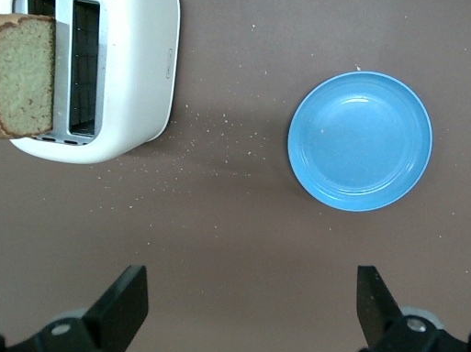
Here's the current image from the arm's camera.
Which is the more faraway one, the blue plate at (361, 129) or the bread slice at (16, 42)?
the blue plate

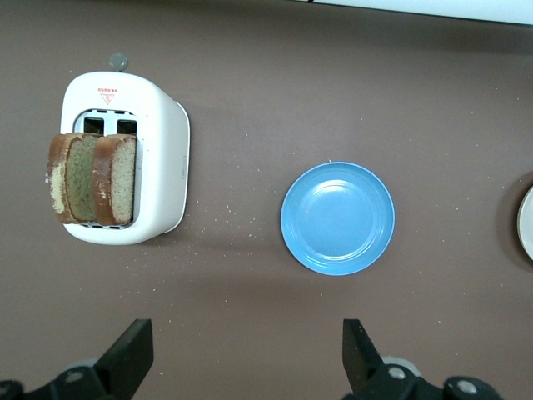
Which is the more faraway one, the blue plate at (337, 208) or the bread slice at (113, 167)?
the blue plate

